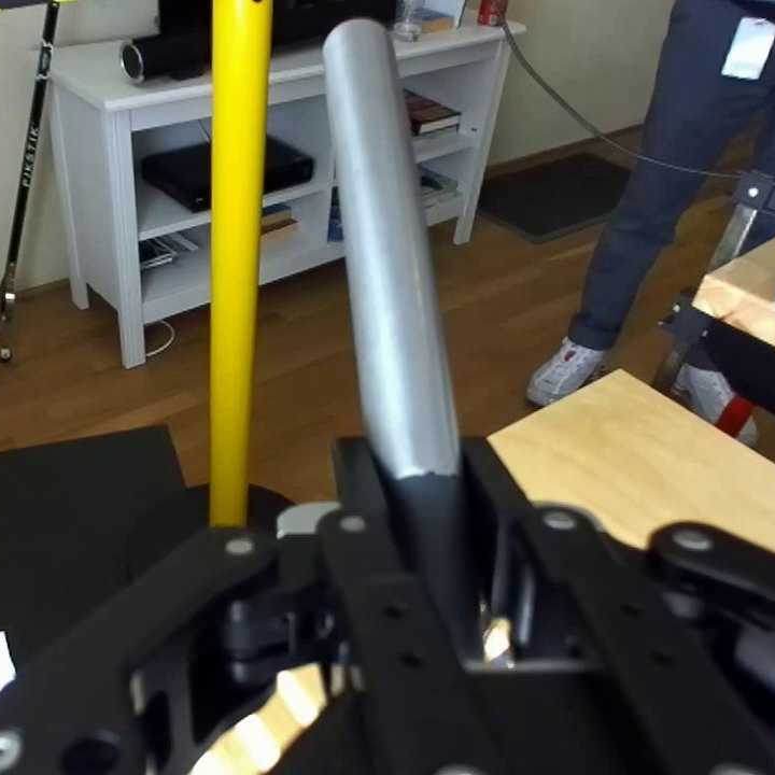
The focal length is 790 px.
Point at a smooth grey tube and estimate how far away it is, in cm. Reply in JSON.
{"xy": [398, 332], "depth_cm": 15.7}
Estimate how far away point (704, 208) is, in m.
2.62
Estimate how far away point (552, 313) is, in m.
2.12
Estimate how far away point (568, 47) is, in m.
2.72
